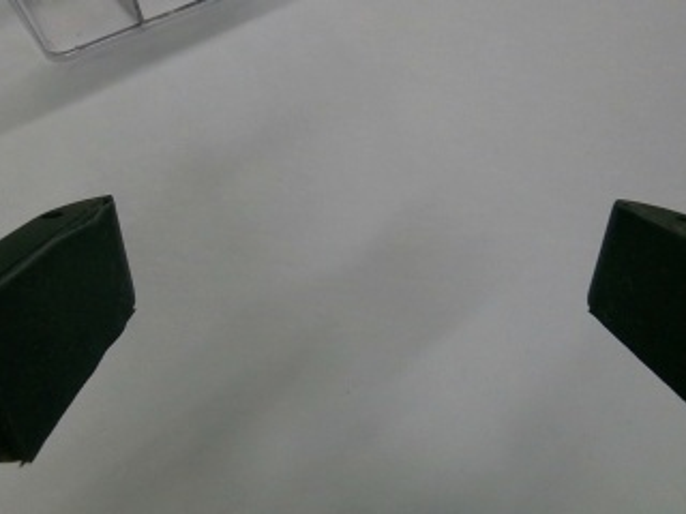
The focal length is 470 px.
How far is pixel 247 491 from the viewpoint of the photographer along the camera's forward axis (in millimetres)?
136

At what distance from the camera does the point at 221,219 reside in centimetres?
17.4

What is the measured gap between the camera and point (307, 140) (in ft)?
0.639

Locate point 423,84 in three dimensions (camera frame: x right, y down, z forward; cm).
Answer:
(3.7, -8.0, 21.6)

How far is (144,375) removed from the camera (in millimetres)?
146

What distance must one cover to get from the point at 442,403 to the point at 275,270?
0.073 m

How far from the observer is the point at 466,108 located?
213mm

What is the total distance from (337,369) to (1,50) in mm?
200

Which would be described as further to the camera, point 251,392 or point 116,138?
point 116,138

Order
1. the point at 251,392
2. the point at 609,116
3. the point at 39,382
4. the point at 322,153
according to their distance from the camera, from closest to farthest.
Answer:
the point at 39,382 → the point at 251,392 → the point at 322,153 → the point at 609,116

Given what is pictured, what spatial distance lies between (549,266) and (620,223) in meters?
0.105

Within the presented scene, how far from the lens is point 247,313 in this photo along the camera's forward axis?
0.523 ft

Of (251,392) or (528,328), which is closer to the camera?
(251,392)

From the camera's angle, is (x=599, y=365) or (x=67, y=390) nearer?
(x=67, y=390)

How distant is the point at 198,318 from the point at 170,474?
0.159ft

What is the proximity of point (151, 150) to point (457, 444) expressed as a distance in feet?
0.515

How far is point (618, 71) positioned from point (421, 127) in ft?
0.370

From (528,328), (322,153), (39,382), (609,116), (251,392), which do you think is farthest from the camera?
(609,116)

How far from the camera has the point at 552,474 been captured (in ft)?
0.488

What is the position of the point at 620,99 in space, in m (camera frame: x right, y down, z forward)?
(0.134, -0.076, 0.225)

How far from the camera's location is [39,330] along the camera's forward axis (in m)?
0.064

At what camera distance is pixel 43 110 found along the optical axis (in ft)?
0.610

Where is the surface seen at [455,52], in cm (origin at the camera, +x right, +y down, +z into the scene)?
(5.5, -10.0, 22.8)
